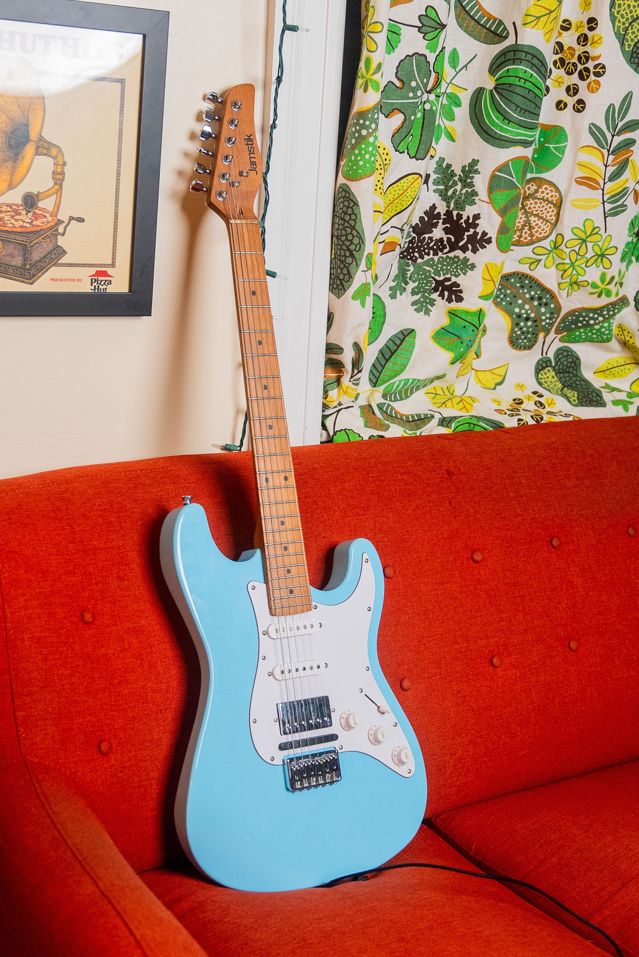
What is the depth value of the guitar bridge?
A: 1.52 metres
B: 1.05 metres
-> A
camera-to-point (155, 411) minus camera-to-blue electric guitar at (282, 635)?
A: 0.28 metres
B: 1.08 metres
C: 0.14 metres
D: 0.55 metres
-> A
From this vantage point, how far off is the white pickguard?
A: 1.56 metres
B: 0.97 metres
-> A
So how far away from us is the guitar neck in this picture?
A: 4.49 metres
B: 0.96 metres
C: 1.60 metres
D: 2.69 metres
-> C
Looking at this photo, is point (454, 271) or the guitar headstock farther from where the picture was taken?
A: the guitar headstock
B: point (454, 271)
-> B
